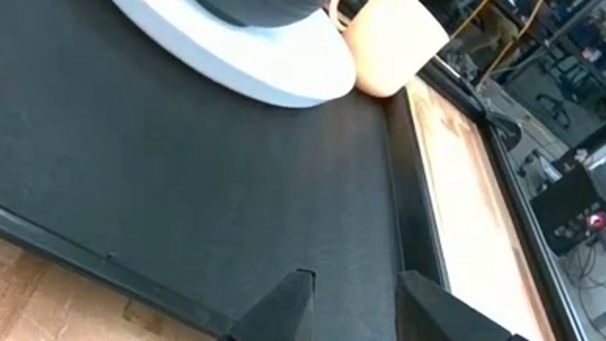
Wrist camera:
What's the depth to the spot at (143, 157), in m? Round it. roughly 0.26 m
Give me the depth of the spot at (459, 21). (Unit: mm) roughly 3803 mm
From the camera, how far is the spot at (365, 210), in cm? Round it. roughly 38 cm
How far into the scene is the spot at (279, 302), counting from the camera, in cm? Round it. roughly 9 cm
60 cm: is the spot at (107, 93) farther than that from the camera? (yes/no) no
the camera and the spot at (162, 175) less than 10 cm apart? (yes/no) no
